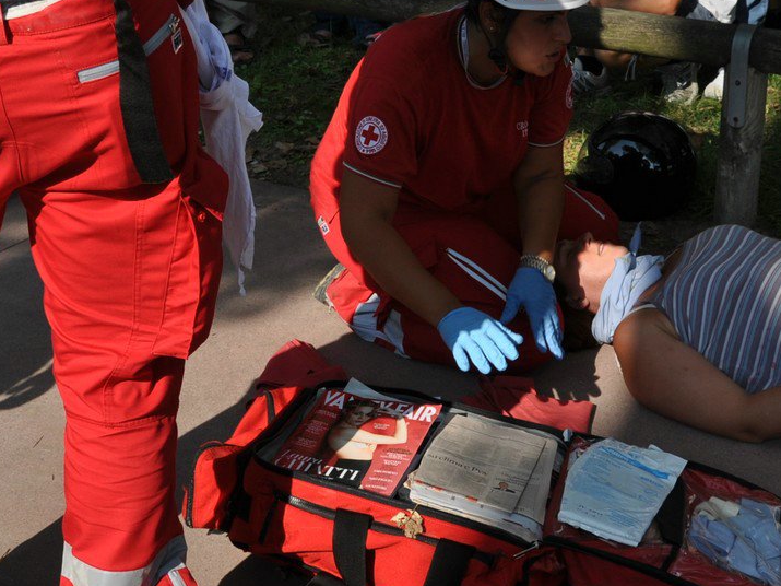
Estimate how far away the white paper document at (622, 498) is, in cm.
288.9
